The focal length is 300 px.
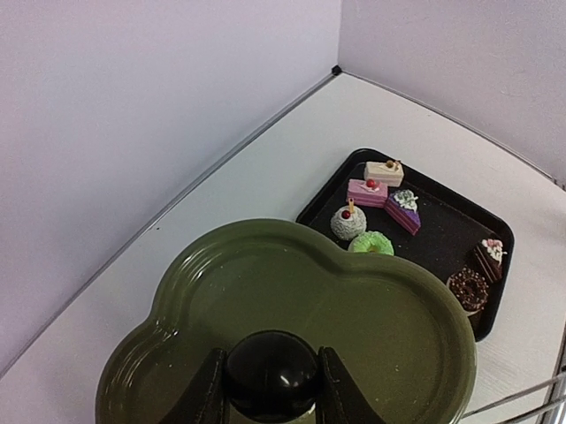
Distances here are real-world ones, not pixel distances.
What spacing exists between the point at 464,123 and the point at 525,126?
16.5 cm

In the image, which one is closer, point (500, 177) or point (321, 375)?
point (321, 375)

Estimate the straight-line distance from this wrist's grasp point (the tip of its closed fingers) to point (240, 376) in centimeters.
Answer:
2.2

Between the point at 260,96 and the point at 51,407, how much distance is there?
0.686 meters

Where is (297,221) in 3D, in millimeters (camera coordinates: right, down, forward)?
(34, 22, 457)

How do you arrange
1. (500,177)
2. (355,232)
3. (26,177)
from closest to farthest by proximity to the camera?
(26,177) → (355,232) → (500,177)

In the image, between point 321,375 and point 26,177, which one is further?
point 26,177

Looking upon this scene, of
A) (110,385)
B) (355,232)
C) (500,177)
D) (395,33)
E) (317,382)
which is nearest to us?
(317,382)

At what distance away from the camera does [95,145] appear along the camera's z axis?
355 mm

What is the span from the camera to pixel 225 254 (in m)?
0.170

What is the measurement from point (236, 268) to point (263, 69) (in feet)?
1.617

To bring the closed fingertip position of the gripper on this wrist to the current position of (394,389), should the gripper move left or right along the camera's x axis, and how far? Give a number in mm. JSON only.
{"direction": "right", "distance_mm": 60}

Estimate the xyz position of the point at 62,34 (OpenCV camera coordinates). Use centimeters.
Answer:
(-23.8, -19.3, 24.0)

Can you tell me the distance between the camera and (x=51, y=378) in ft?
1.075

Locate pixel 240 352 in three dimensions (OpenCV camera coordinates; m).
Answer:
(-0.010, 0.042, 0.080)

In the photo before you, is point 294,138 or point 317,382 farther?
point 294,138

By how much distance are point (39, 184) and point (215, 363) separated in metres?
0.372

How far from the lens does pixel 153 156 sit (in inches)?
17.73

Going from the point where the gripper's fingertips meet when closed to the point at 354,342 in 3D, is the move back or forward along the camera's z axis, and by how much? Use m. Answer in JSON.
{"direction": "forward", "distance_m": 0.048}

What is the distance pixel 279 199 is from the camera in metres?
0.511

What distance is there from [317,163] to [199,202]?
22.8 centimetres

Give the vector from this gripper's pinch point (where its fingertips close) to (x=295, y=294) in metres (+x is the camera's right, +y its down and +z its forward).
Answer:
(0.012, -0.005, 0.065)

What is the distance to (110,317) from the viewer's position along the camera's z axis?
1.293 ft

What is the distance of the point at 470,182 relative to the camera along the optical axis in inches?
20.24

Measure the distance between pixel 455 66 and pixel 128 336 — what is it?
777 mm

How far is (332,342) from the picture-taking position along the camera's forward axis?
0.465 feet

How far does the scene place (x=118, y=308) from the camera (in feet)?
1.322
